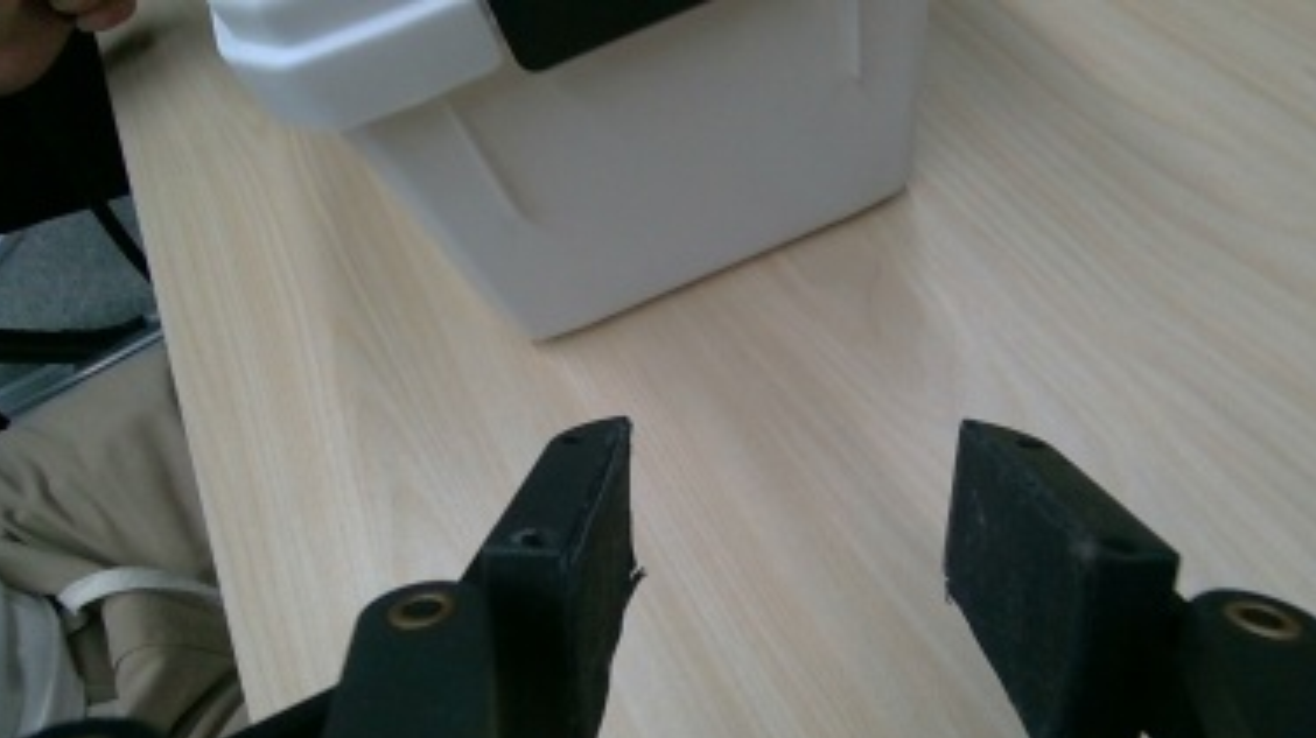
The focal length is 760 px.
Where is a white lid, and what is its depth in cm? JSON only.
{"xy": [337, 61], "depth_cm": 15.6}
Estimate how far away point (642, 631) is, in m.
0.227
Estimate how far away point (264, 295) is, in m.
0.320
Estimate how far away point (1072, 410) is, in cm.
23.2
